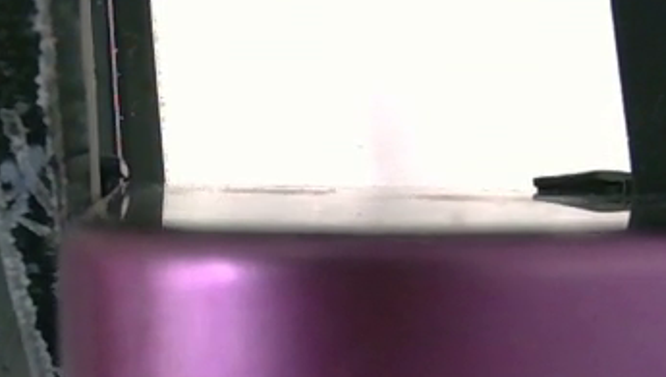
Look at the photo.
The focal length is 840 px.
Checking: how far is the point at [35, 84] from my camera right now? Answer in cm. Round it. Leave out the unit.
7
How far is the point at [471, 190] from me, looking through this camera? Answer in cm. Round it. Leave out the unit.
35
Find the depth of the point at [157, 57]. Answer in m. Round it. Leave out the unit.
0.36
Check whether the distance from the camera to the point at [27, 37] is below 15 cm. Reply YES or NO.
YES
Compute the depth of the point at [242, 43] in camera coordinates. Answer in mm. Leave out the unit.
365
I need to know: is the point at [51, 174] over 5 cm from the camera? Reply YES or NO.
YES
